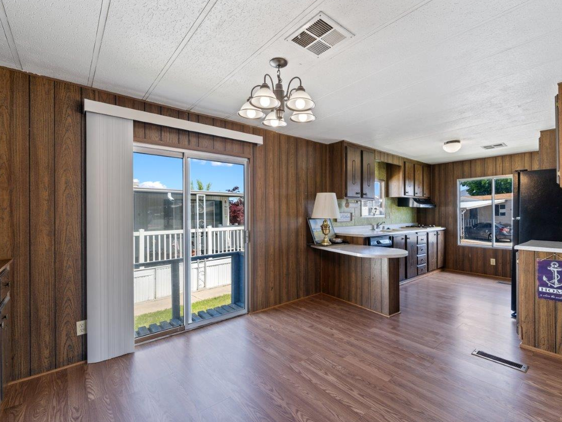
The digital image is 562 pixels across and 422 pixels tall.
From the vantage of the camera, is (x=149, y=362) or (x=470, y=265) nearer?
(x=149, y=362)

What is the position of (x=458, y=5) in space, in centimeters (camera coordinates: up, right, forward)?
(114, 99, 151)

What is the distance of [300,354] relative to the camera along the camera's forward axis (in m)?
2.60

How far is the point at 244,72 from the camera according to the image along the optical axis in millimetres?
2334

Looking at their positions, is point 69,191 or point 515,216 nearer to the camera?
point 69,191

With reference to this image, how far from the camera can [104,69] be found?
2330 mm

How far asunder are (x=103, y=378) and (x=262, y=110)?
2.51m

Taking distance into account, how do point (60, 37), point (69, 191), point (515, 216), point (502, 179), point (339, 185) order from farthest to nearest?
point (502, 179)
point (339, 185)
point (515, 216)
point (69, 191)
point (60, 37)

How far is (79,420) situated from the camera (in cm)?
189

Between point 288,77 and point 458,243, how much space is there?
5521mm

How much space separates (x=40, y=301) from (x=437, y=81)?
3.84 m

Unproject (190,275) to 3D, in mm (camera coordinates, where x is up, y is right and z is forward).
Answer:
(-738, -1020, 3302)

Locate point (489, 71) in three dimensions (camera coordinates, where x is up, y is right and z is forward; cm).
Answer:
(114, 171, 219)

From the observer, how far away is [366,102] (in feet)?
9.45

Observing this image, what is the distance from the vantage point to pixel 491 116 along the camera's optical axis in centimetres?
322

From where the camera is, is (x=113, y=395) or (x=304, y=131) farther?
(x=304, y=131)

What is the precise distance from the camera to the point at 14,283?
91.9 inches

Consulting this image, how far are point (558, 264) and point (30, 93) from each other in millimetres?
4705

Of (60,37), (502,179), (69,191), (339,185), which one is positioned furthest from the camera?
(502,179)

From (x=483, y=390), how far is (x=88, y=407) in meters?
2.79

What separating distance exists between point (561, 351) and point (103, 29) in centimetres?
435

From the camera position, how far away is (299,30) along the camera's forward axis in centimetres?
178

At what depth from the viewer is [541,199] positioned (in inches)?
114
